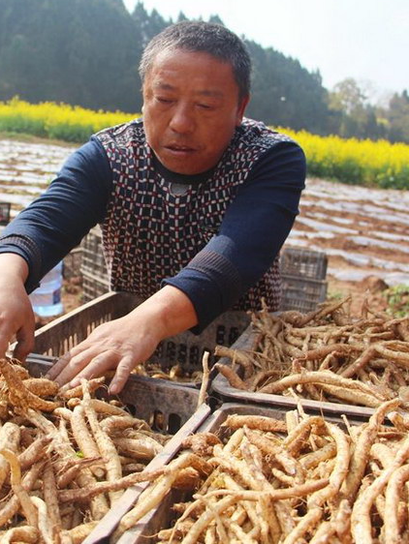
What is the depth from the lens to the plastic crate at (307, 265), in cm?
477.7
